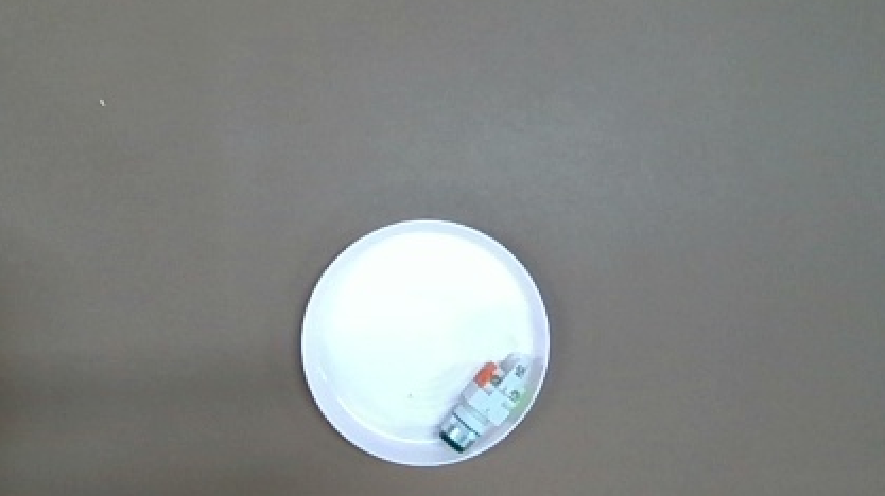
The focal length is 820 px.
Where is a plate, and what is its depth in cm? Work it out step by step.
Position in the image: (425, 299)
Edge pixels: (302, 343), (548, 343)
Apparent span = 548 − 302 = 246 px
True span ≈ 18.5 cm
Depth = focal length × true span / apparent span = 820 × 18.5 / 246 = 61.7 cm
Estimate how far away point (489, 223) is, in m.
0.617
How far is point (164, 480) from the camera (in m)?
0.641
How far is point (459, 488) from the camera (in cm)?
64.4
